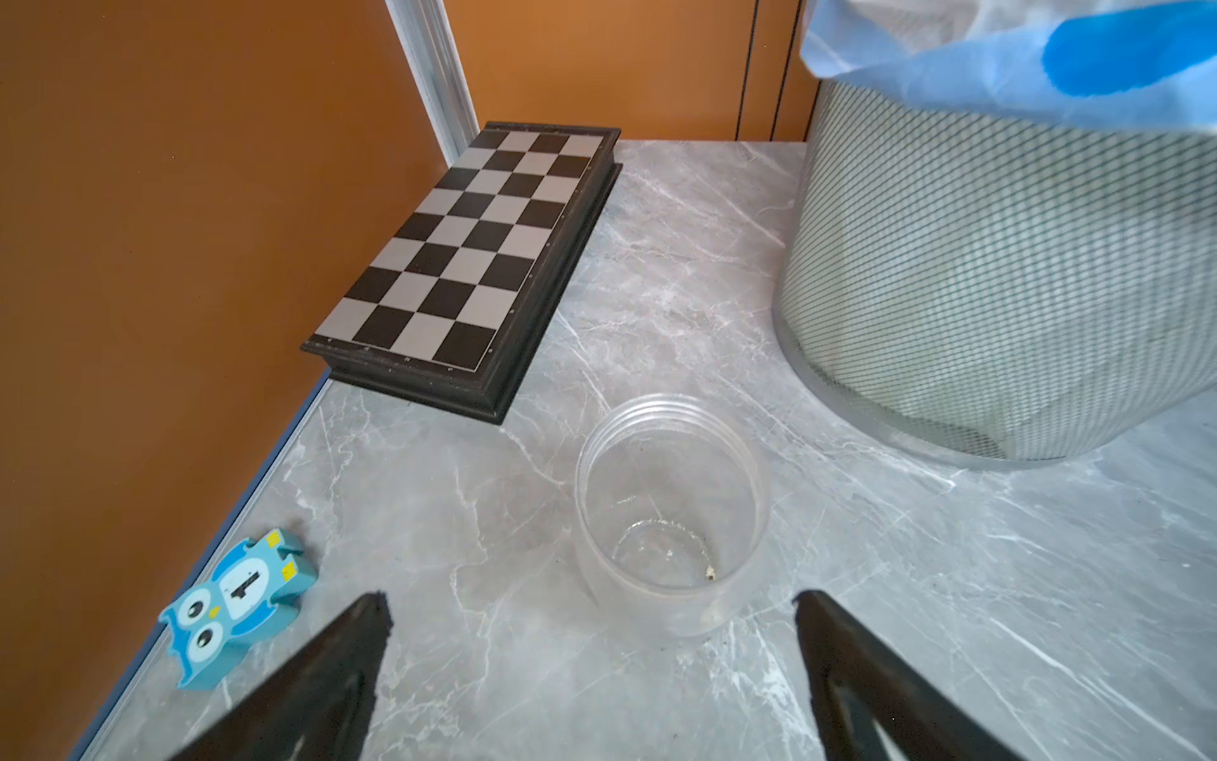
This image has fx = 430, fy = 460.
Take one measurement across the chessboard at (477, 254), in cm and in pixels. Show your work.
Real span ≈ 16.0 cm
Edge pixels: (404, 220), (561, 294)
Apparent span = √((561 - 404)² + (294 - 220)²) = 174 px
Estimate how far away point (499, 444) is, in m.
0.296
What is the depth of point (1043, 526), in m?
0.231
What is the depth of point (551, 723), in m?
0.208
